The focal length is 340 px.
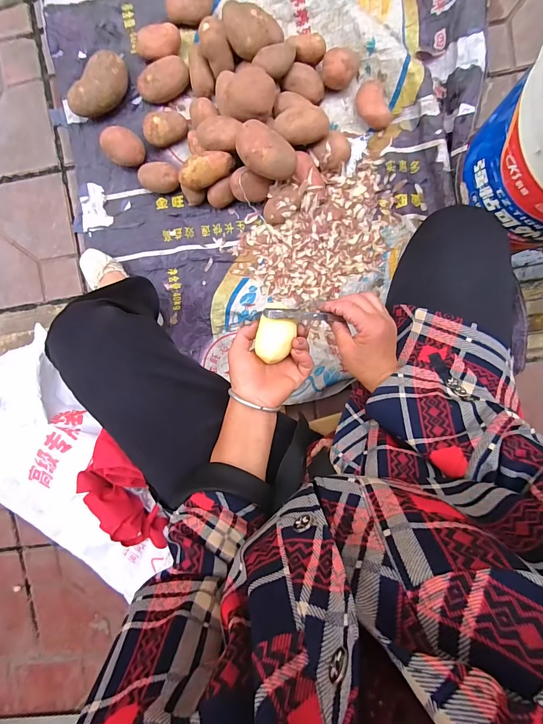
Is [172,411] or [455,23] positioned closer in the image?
[172,411]

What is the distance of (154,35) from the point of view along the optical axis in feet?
2.365

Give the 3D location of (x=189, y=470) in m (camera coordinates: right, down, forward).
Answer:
(-0.097, 0.130, 0.409)

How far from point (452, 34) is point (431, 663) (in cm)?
100.0

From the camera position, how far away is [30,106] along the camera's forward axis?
2.607 feet

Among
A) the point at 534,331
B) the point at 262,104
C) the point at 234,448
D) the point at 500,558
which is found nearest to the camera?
the point at 500,558

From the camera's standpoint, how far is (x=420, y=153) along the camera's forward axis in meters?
0.721

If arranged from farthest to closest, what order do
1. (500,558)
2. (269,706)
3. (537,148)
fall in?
1. (537,148)
2. (500,558)
3. (269,706)

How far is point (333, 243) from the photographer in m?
0.763

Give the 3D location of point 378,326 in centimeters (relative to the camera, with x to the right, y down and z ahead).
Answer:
(12.7, -4.2, 40.8)

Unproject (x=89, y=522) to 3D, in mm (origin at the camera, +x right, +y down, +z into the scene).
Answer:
(-436, 385, 827)

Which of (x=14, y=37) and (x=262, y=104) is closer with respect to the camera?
(x=262, y=104)

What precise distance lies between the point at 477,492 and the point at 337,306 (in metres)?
0.244

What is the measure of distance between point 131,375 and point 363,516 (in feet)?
0.940

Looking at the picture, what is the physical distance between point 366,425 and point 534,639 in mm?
281

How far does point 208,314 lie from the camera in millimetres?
790

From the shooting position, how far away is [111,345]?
38.6 cm

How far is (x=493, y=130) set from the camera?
1.997 feet

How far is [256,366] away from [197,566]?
0.733ft

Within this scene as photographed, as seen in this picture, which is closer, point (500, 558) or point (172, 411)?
point (500, 558)

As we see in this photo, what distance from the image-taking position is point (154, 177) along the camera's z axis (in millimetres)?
745

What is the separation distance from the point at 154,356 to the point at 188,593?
24.3 cm

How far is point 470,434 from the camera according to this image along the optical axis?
351 mm
